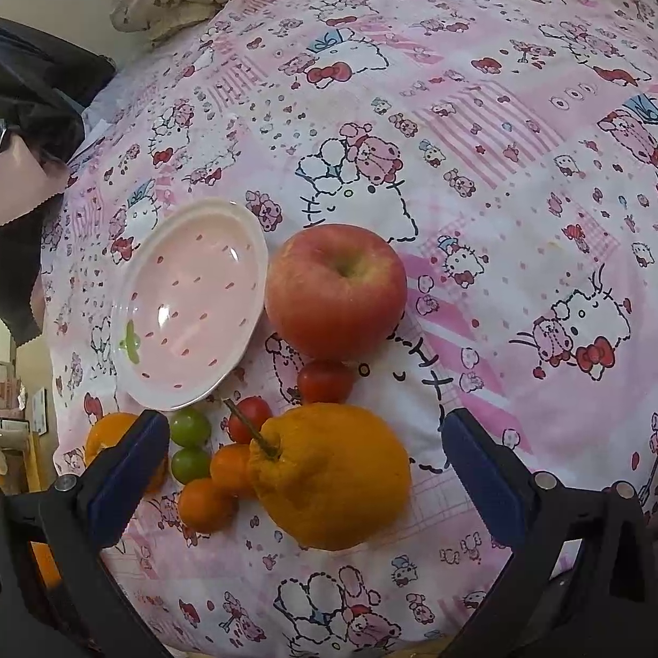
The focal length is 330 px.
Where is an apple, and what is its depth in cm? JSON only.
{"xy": [336, 289], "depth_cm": 16.5}
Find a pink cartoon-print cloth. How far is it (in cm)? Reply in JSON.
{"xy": [507, 150], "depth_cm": 18.4}
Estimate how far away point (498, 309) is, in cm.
17.5
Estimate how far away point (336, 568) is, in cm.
16.9
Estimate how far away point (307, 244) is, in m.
0.179
